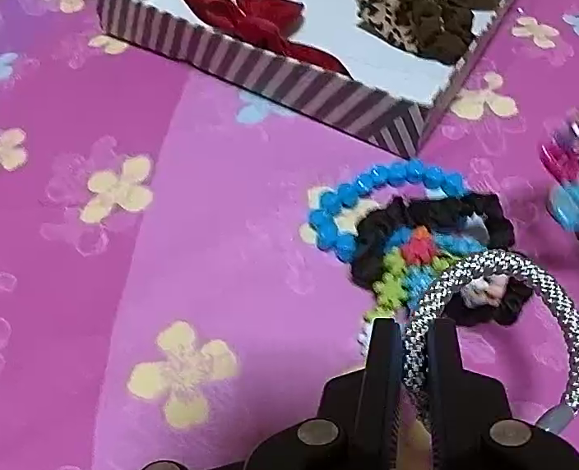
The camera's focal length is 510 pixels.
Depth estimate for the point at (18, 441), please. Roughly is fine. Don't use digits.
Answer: six inches
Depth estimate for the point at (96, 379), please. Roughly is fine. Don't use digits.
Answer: seven inches
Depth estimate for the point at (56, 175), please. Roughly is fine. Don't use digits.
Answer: nine inches
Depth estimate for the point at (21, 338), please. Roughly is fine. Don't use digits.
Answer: seven inches
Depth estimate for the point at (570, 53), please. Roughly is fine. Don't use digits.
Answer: twelve inches
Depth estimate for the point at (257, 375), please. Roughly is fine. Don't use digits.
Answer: seven inches
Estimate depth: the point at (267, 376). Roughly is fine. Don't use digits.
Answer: seven inches
